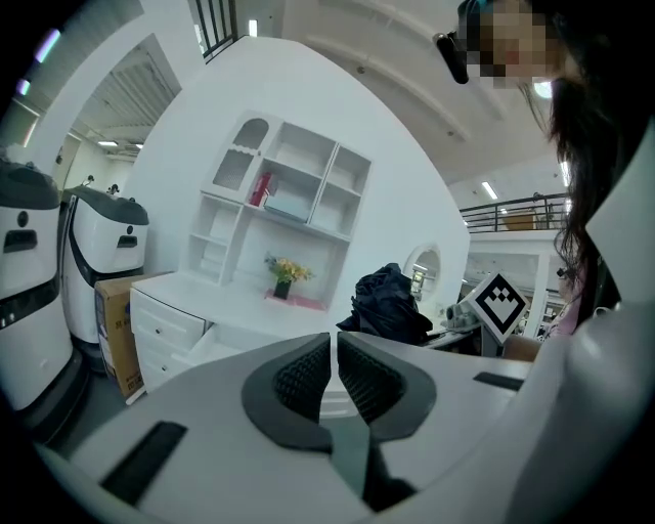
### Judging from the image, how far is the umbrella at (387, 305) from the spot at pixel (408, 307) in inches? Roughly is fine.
1

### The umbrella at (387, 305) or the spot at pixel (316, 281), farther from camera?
spot at pixel (316, 281)

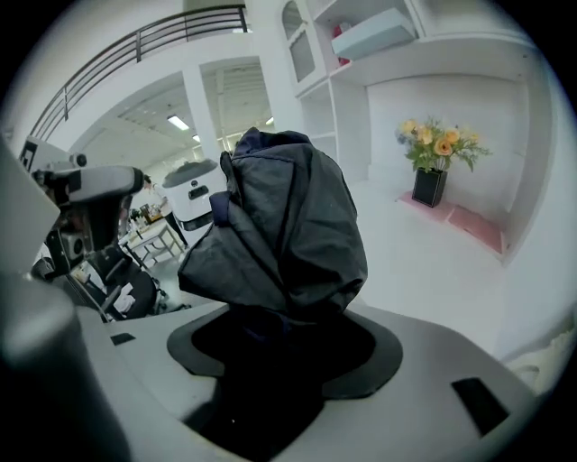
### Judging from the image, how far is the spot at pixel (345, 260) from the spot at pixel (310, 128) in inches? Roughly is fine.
35

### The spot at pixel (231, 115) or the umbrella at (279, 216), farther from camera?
spot at pixel (231, 115)

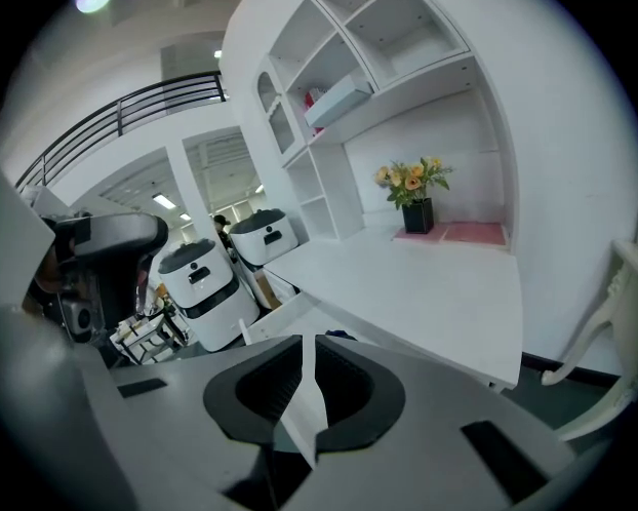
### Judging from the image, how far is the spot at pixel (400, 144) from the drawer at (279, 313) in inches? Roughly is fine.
33

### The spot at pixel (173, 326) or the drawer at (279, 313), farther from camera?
spot at pixel (173, 326)

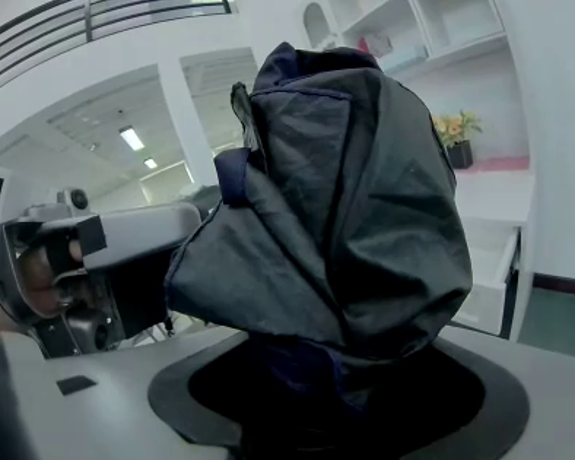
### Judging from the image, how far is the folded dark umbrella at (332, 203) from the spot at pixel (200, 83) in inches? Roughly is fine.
132

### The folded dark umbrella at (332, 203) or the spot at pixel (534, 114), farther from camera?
spot at pixel (534, 114)

